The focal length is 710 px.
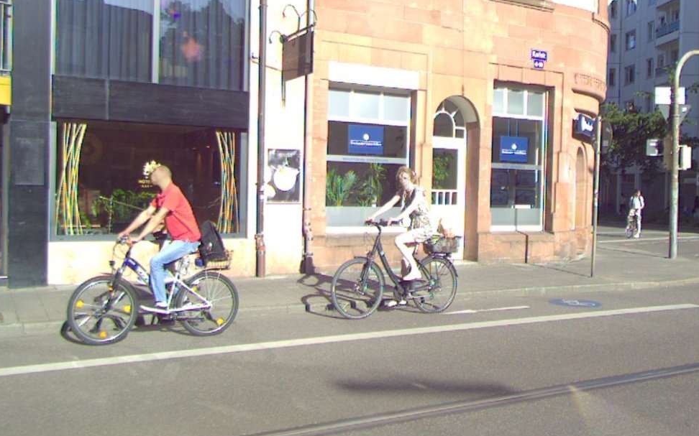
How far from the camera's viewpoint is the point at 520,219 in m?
14.4

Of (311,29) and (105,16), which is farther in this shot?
(311,29)

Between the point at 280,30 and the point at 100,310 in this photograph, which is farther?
the point at 280,30

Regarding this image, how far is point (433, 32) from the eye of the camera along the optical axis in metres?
12.9

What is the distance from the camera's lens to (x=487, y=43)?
44.1 feet

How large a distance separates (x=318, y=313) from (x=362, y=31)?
218 inches

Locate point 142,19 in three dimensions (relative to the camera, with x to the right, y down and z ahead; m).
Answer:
(-3.15, -2.92, 10.84)

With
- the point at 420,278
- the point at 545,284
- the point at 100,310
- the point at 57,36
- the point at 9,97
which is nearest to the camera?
the point at 100,310

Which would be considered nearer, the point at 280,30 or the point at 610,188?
the point at 280,30

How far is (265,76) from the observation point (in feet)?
37.2

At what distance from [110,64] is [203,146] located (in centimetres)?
346

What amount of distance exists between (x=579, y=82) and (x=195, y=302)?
10380 millimetres

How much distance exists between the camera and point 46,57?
9.94m

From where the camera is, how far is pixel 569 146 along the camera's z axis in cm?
1513

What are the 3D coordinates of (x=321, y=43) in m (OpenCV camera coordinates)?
(-0.46, -2.82, 11.82)

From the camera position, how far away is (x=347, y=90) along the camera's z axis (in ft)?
40.8

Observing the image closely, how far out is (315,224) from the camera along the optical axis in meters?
12.0

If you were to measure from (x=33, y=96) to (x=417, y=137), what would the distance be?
639cm

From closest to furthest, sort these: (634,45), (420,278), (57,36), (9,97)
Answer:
(420,278)
(9,97)
(57,36)
(634,45)

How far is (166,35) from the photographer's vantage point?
35.9ft

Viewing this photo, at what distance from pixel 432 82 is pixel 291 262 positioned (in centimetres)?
413

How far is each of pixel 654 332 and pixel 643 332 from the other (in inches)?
4.5

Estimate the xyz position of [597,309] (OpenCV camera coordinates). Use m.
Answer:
(3.15, 1.11, 8.87)
